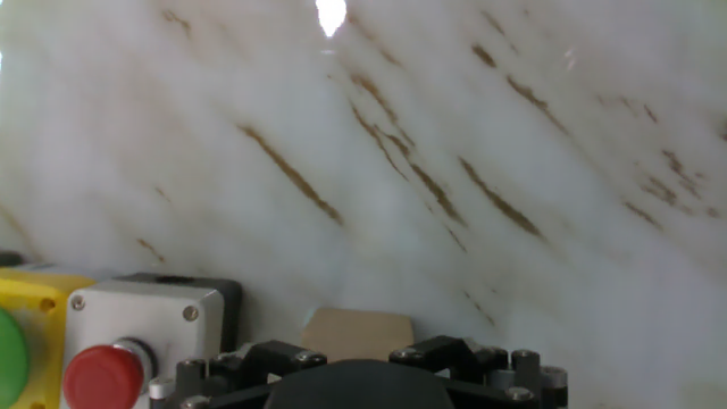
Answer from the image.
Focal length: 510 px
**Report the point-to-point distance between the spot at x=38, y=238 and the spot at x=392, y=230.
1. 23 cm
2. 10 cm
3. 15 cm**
1.

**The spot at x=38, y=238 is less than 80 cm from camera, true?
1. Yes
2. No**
1.

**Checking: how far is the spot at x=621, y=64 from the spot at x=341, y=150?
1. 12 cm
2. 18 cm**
2.

